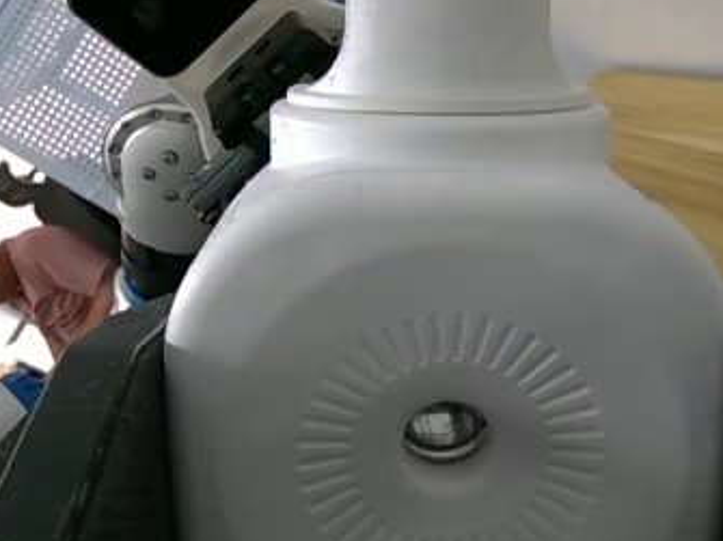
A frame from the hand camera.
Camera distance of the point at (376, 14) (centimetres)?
The camera is 8.4 centimetres from the point at (376, 14).
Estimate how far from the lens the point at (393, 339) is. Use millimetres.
79 millimetres from the camera.
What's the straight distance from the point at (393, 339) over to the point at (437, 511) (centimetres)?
Close to 1.9 centimetres.
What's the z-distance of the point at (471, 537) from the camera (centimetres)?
Roughly 8.5 centimetres.
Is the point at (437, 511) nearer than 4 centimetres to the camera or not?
no
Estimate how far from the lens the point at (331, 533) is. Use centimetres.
It's roughly 8.4 centimetres from the lens.
